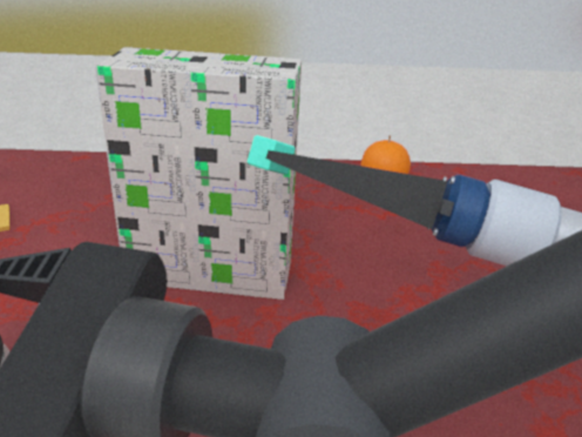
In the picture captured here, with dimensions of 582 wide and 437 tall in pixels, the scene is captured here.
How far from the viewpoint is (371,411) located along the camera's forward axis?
234 millimetres

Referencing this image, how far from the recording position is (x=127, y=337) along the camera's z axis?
0.25m

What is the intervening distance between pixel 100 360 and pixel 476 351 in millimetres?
166

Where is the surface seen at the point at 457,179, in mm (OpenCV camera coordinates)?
(106, -25, 352)

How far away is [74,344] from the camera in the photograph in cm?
26.9

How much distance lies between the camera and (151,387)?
0.792 ft

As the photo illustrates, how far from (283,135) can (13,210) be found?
387mm

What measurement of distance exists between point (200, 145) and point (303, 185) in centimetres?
29.9

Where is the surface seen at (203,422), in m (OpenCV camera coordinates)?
(-0.041, 0.095, 0.253)

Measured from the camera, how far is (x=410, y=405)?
23.3 centimetres

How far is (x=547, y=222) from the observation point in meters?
0.34

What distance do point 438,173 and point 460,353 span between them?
1.931ft

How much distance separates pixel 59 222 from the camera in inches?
24.53

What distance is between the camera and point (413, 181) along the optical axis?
335mm

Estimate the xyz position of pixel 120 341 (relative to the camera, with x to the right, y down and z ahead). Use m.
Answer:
(-0.080, 0.057, 0.252)

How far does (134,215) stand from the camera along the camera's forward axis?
19.38 inches
